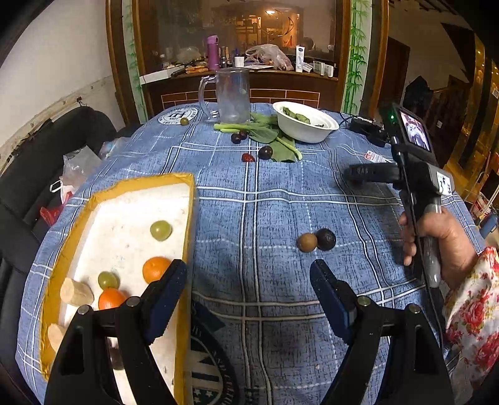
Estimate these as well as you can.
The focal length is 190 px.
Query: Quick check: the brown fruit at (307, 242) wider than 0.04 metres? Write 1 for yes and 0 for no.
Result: 0
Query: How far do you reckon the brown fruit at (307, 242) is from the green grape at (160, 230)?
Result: 0.168 metres
